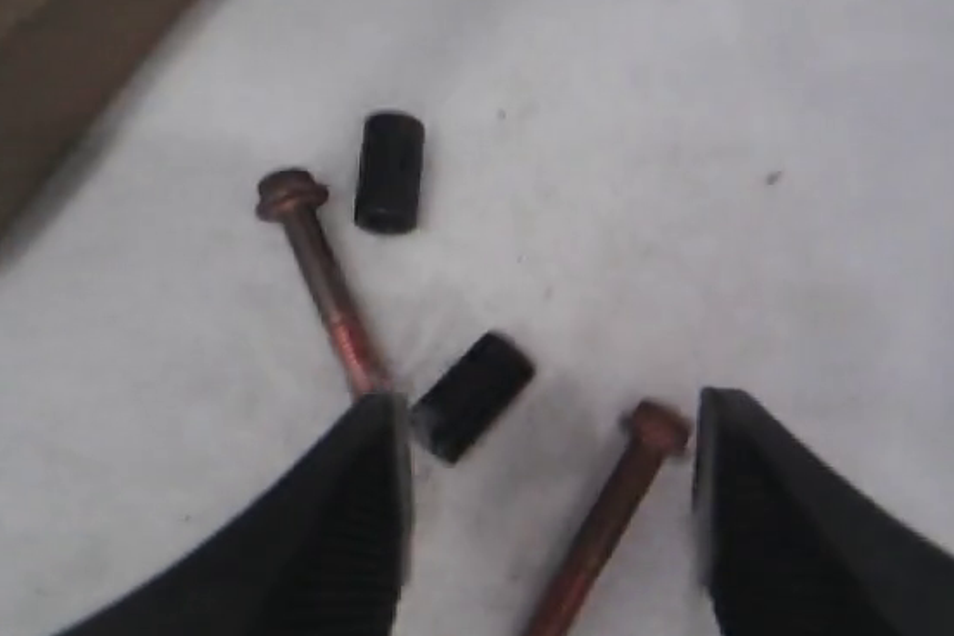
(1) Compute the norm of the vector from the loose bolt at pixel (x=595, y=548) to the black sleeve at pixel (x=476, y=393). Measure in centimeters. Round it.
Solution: 4
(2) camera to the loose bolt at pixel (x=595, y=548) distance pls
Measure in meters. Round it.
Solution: 0.20
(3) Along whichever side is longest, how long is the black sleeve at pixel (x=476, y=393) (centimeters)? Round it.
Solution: 3
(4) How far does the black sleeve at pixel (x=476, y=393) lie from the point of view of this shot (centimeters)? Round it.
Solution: 20
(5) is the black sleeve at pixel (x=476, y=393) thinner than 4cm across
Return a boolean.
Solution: True
